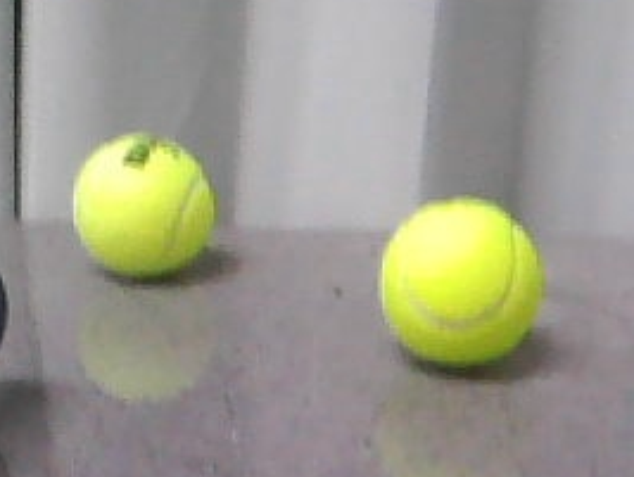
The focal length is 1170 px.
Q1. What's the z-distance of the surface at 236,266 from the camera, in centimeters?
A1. It's about 61.4 centimeters away.

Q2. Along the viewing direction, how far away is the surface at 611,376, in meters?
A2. That's 0.483 meters.

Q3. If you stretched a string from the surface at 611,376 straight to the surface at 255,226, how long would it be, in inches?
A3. approx 11.0 inches

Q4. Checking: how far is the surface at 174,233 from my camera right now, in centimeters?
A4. Roughly 57.0 centimeters from the viewpoint.

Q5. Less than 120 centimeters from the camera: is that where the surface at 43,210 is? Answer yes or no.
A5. Yes

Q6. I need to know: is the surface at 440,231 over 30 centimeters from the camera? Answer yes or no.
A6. Yes

